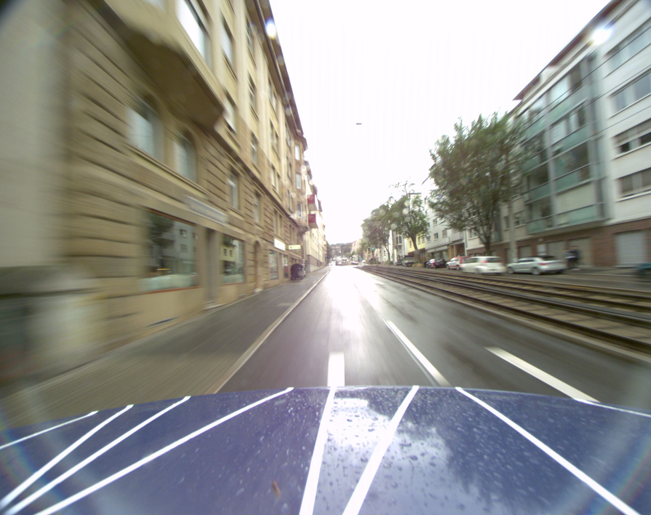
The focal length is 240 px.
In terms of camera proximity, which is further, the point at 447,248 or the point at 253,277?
the point at 447,248

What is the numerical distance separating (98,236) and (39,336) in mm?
1829

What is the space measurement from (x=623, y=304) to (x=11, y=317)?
571 inches

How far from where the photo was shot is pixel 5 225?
4.40m

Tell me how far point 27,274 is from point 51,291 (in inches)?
44.2

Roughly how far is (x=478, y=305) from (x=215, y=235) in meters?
9.53

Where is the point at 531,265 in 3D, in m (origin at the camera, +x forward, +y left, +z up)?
(17.20, -15.05, -0.59)

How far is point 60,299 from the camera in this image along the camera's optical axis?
149 inches

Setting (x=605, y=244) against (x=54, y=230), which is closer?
(x=54, y=230)

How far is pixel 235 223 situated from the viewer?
1057cm

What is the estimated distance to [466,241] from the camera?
34.8m

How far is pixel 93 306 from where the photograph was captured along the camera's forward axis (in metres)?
4.35

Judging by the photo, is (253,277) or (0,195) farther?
(253,277)

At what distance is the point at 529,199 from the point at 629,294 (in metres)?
18.0

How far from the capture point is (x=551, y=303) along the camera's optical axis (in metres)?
7.90

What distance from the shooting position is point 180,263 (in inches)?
297

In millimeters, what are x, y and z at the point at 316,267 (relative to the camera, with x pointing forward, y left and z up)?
(42944, 1545, -1741)

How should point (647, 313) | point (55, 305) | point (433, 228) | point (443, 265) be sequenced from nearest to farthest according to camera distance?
point (55, 305) → point (647, 313) → point (443, 265) → point (433, 228)

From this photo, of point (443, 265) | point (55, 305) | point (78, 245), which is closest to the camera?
point (55, 305)

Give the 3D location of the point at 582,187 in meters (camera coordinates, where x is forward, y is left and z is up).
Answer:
(17.36, -18.87, 5.14)

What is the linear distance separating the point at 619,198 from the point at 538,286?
36.1 feet

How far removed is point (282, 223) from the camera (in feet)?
65.6

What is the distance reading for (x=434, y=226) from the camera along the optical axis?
45.6 metres
